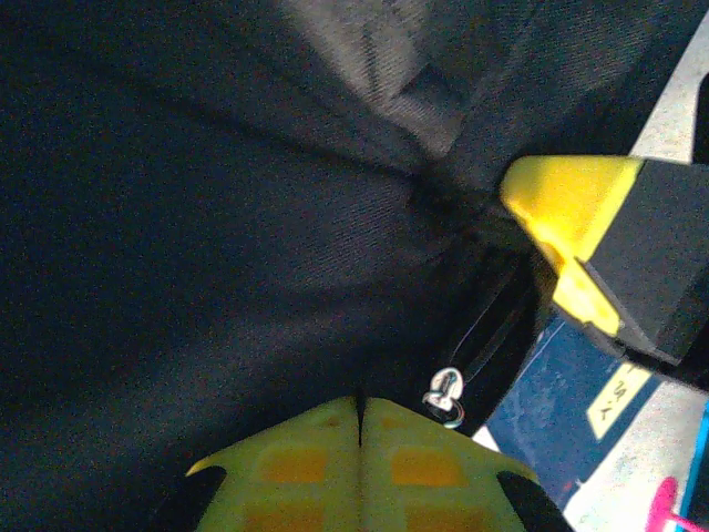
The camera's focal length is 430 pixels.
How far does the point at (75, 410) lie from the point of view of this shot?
About 4.0 inches from the camera.
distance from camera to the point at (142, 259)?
4.0 inches or so.
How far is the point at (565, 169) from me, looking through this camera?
Around 5.5 inches.
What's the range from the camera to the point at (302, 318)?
Looks like 4.9 inches.
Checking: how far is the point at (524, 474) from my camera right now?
The depth is 2.5 inches.
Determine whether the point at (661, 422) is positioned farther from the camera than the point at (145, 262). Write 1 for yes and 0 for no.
1
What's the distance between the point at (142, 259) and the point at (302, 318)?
Around 1.8 inches.
